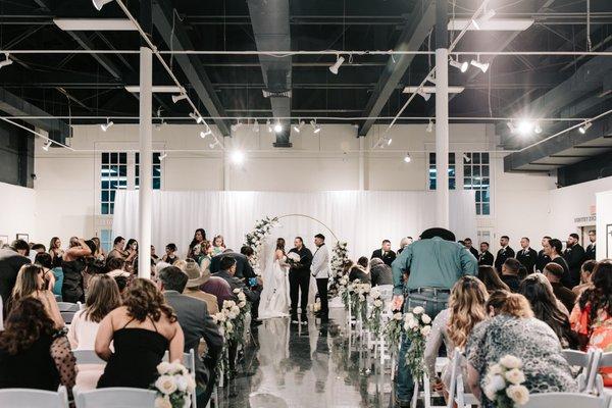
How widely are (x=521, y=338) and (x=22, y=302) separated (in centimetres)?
271

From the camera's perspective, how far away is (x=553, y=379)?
3465 mm

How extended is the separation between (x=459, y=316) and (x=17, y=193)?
1460 cm

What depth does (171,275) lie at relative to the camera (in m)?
4.88

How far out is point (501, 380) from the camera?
122 inches

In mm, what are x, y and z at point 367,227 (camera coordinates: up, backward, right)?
(-601, -17297, 1547)

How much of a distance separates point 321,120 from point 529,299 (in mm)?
13610

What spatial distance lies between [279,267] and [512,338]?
10.5m

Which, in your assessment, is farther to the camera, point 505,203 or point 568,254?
point 505,203

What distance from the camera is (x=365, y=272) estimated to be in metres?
11.1

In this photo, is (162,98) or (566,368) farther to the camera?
(162,98)

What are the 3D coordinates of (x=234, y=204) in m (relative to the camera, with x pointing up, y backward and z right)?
(-0.01, -17.25, -1.80)

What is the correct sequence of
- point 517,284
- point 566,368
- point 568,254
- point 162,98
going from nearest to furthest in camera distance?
point 566,368 → point 517,284 → point 568,254 → point 162,98

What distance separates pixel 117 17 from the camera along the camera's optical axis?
29.7 ft

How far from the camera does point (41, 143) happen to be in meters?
18.4

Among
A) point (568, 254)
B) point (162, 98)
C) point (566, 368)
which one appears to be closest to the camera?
point (566, 368)

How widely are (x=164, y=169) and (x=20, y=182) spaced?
3.68 m

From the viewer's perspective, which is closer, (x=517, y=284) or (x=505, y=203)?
(x=517, y=284)

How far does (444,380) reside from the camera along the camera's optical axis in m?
4.79

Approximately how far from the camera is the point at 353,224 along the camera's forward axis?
1725 cm

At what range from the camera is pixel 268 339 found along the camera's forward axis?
1075 centimetres

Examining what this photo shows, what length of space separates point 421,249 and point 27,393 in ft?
13.1

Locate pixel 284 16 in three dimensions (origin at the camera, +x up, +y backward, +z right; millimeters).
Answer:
(2353, -8672, -276)
